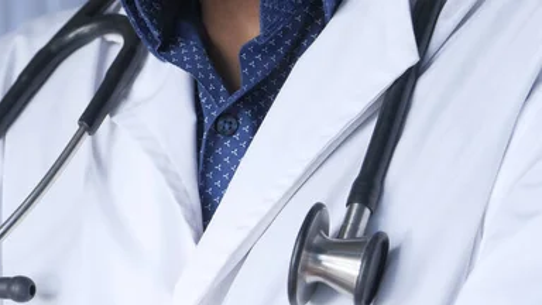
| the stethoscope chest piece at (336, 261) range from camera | 27 inches |
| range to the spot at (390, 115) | 28 inches |
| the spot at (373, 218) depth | 28 inches |
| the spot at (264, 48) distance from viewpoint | 31 inches |
